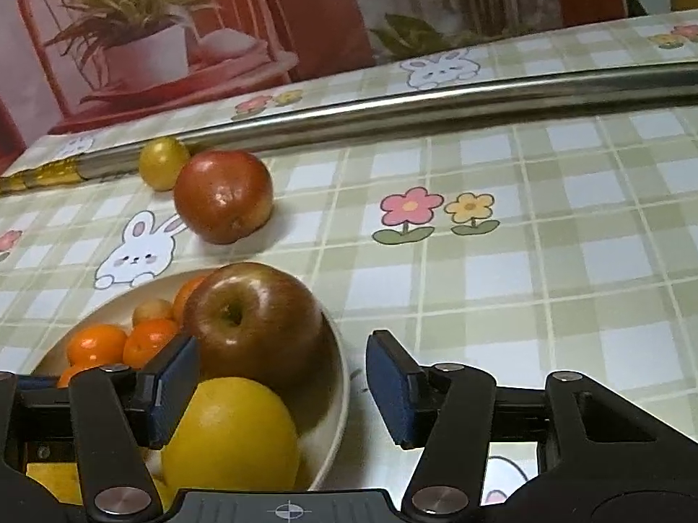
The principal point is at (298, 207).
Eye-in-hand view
**Question:** If the camera's axes are x right, y down, z forward, what are the coordinates of the red apple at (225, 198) relative to the camera, in meters?
**Answer:** (-0.037, -0.012, 0.355)

